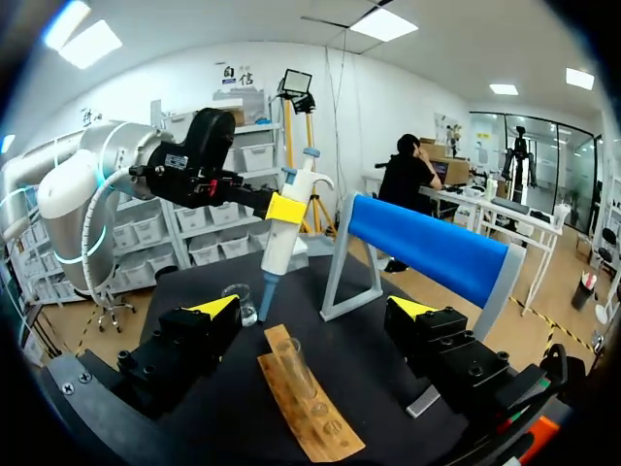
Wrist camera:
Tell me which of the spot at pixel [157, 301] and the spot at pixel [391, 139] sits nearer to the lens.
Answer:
spot at pixel [157, 301]
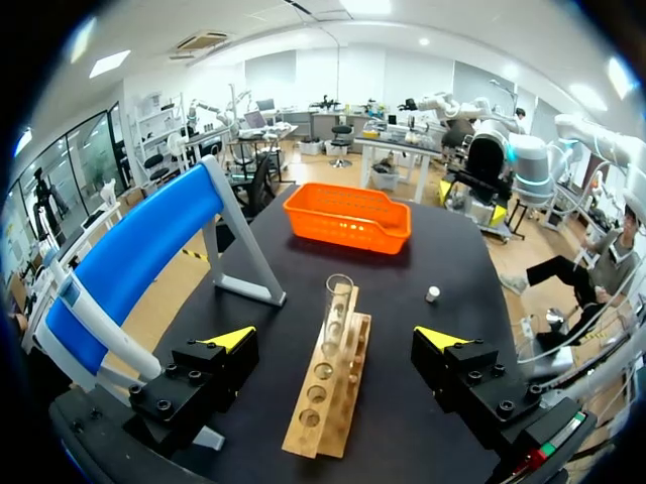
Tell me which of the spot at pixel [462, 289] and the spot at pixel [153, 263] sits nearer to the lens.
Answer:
spot at pixel [153, 263]
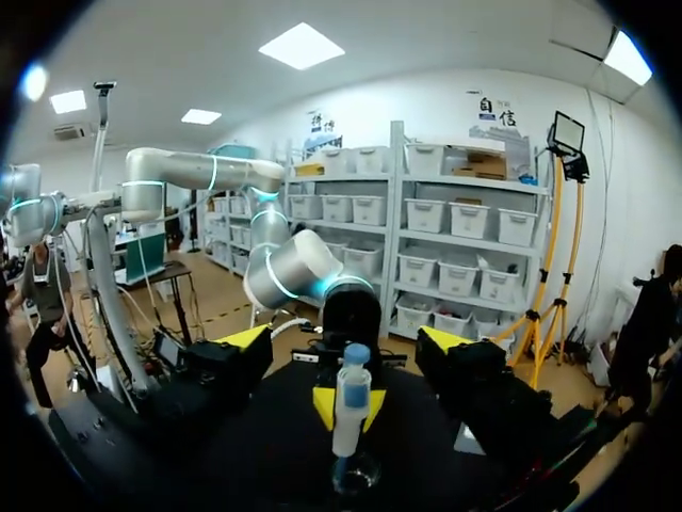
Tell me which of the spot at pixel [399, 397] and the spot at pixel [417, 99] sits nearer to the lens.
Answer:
spot at pixel [399, 397]
